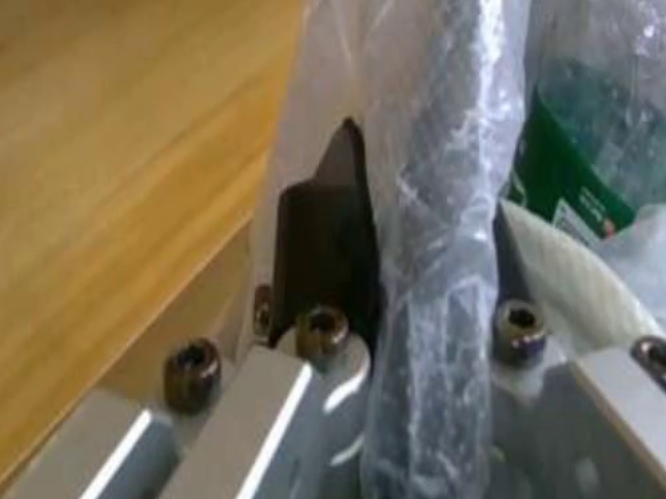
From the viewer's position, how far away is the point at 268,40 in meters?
0.480

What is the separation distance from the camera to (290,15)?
49.6cm

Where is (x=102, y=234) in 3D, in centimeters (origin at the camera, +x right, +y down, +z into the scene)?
(-13.1, -0.7, 36.8)

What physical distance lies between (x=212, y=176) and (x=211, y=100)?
1.98 inches

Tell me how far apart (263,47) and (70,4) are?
0.137 metres

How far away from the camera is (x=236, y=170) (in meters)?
0.418

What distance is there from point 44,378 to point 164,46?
20.0cm

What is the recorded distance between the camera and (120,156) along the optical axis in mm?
396

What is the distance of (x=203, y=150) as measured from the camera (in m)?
0.417

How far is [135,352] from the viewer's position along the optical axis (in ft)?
1.132

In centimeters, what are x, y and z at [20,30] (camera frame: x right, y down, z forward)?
(-20.6, -10.8, 41.7)

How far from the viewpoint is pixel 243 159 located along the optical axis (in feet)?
1.385

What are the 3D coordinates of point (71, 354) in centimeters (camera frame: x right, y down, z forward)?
(-13.3, 4.0, 33.3)

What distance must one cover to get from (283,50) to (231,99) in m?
0.061

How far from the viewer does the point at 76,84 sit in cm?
41.0

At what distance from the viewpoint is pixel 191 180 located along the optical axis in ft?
1.322
